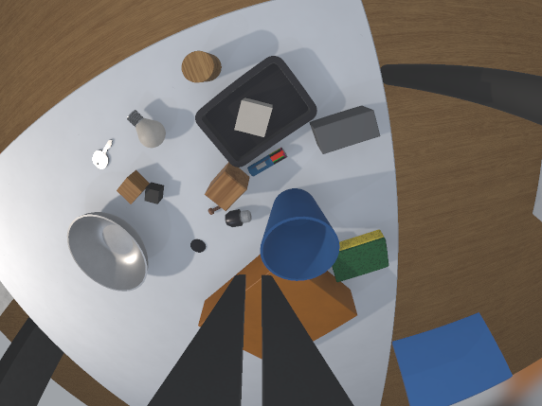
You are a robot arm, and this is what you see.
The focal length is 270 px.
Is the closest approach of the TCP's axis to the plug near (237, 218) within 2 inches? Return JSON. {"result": false}
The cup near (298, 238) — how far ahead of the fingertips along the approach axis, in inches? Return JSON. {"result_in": 8.4}
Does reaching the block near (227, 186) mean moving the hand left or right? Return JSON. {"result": "left"}
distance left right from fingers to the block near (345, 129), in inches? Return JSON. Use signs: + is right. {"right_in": 3.7}
